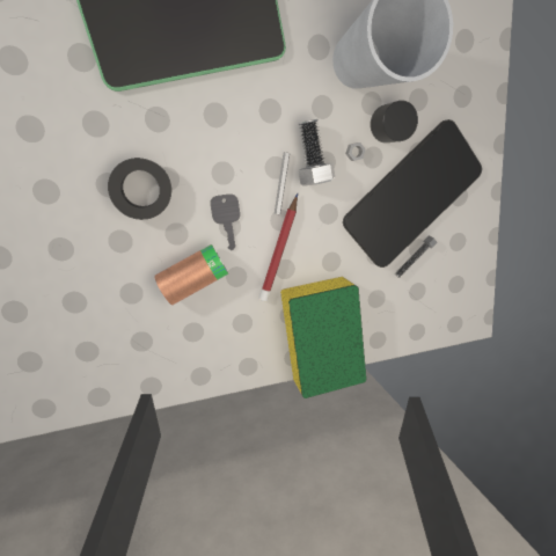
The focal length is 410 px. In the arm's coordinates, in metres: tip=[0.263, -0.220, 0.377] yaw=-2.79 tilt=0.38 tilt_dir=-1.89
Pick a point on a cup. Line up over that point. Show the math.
Cup: pixel (396, 42)
Where the gripper would land: (207, 240)
Gap right in the picture ≈ 0.170 m
Gap up in the picture ≈ 0.178 m
Picture right, in the arm's axes = (cos(yaw), sin(yaw)) = (cos(-2.79), sin(-2.79)) = (-0.939, -0.344)
Picture up, in the arm's axes = (-sin(yaw), cos(yaw)) = (0.344, -0.939)
Move = gap right × picture right + gap up × picture up = 0.170 × (-0.939, -0.344) + 0.178 × (0.344, -0.939) = (-0.098, -0.226) m
New position = tip + move = (0.263, -0.220) + (-0.098, -0.226) = (0.165, -0.446) m
Distance to move = √((-0.098)² + (-0.226)²) = 0.246 m
Lined up already (within 0.02 m)? 0.246 ≥ 0.02, so no
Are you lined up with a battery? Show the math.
Battery: pixel (190, 275)
Where the gripper would land: (207, 240)
Gap right in the picture ≈ -0.019 m
Gap up in the picture ≈ -0.025 m
Picture right, in the arm's axes = (cos(yaw), sin(yaw)) = (cos(-2.79), sin(-2.79)) = (-0.939, -0.344)
Picture up, in the arm's axes = (-sin(yaw), cos(yaw)) = (0.344, -0.939)
Move = gap right × picture right + gap up × picture up = -0.019 × (-0.939, -0.344) + (-0.025) × (0.344, -0.939) = (0.009, 0.030) m
New position = tip + move = (0.263, -0.220) + (0.009, 0.030) = (0.272, -0.190) m
Distance to move = √(0.009² + 0.030²) = 0.031 m
Lined up (within 0.02 m)? 0.031 ≥ 0.02, so no
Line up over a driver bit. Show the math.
Driver bit: pixel (282, 183)
Where the gripper would land: (207, 240)
Gap right in the picture ≈ 0.073 m
Gap up in the picture ≈ 0.055 m
Picture right, in the arm's axes = (cos(yaw), sin(yaw)) = (cos(-2.79), sin(-2.79)) = (-0.939, -0.344)
Picture up, in the arm's axes = (-sin(yaw), cos(yaw)) = (0.344, -0.939)
Move = gap right × picture right + gap up × picture up = 0.073 × (-0.939, -0.344) + 0.055 × (0.344, -0.939) = (-0.050, -0.077) m
New position = tip + move = (0.263, -0.220) + (-0.050, -0.077) = (0.213, -0.297) m
Distance to move = √((-0.050)² + (-0.077)²) = 0.092 m
Lined up already (within 0.02 m)? 0.092 ≥ 0.02, so no
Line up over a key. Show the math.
Key: pixel (226, 214)
Where the gripper would land: (207, 240)
Gap right in the picture ≈ 0.019 m
Gap up in the picture ≈ 0.026 m
Picture right, in the arm's axes = (cos(yaw), sin(yaw)) = (cos(-2.79), sin(-2.79)) = (-0.939, -0.344)
Picture up, in the arm's axes = (-sin(yaw), cos(yaw)) = (0.344, -0.939)
Move = gap right × picture right + gap up × picture up = 0.019 × (-0.939, -0.344) + 0.026 × (0.344, -0.939) = (-0.009, -0.031) m
New position = tip + move = (0.263, -0.220) + (-0.009, -0.031) = (0.254, -0.251) m
Distance to move = √((-0.009)² + (-0.031)²) = 0.032 m
Lined up already (within 0.02 m)? 0.032 ≥ 0.02, so no
